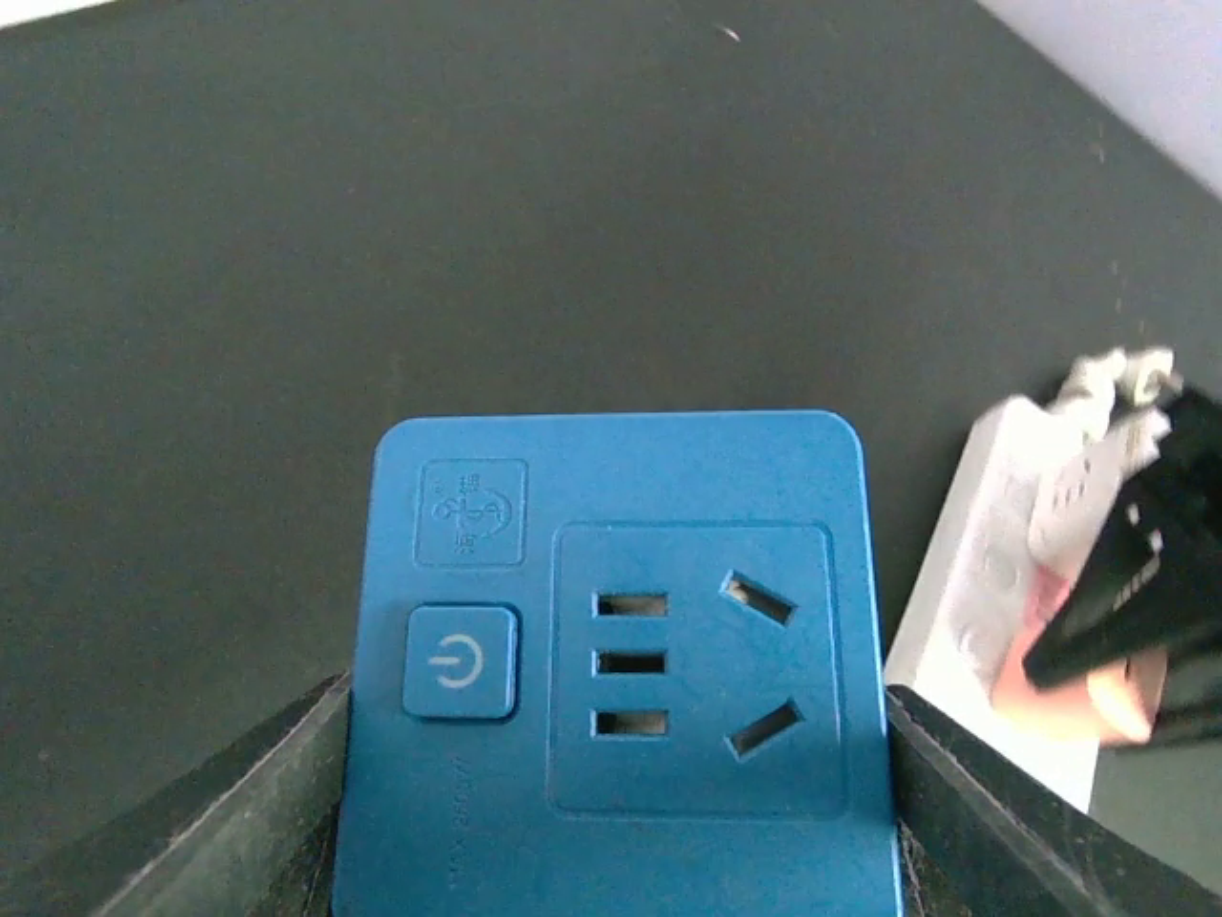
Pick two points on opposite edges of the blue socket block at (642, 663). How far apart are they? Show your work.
True size ~ 5.8 cm
Edges: (356, 663), (879, 663)
Size in pixels = 879 - 356 = 523 px
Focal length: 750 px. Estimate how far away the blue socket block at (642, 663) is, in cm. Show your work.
Distance from the camera = focal length * true size / size in pixels = 750 * 5.8 / 523 = 8.3 cm
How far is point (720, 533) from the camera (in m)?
0.084
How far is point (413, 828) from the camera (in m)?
0.079
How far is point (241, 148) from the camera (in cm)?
31.0
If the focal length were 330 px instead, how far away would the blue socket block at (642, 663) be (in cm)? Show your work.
Distance from the camera = focal length * true size / size in pixels = 330 * 5.8 / 523 = 3.7 cm
